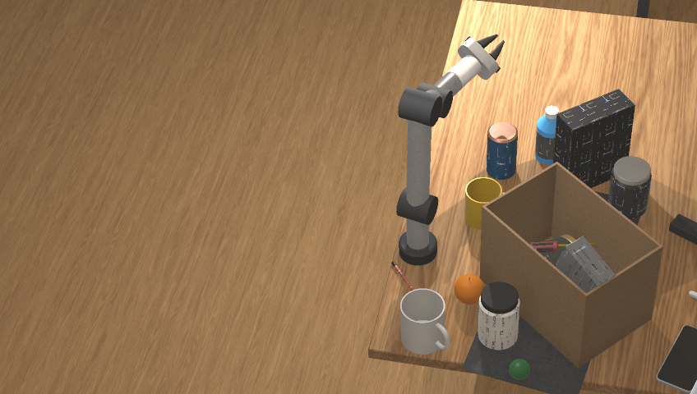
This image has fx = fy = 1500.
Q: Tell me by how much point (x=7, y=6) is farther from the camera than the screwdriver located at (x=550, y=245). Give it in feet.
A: It's 7.2 feet farther away.
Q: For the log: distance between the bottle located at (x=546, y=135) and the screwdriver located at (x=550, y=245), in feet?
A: 1.2 feet or so.
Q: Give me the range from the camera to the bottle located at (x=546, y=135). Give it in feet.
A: The depth is 10.8 feet.
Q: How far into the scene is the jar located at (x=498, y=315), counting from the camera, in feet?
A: The jar located at (x=498, y=315) sits about 9.6 feet away.
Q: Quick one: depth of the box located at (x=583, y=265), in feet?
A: The box located at (x=583, y=265) sits about 9.3 feet away.
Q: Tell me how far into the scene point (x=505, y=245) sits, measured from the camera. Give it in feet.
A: Estimated at 9.7 feet.
